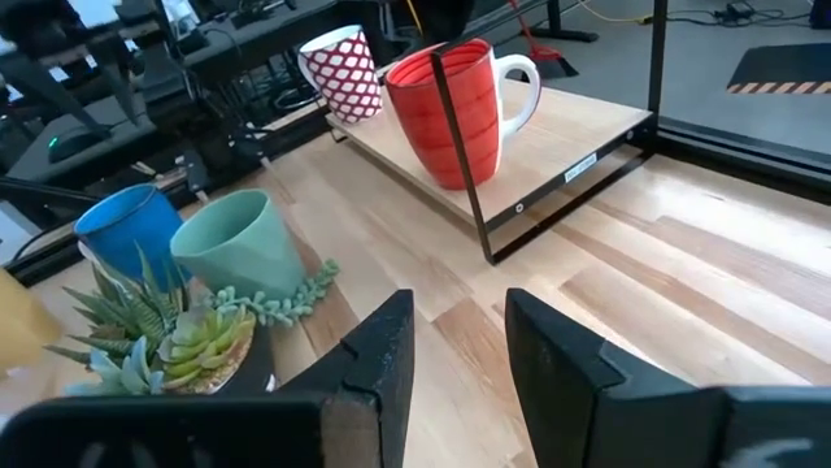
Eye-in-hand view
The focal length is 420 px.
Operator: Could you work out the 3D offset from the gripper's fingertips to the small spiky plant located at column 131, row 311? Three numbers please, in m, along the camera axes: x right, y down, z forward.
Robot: (-0.201, 0.032, 0.164)
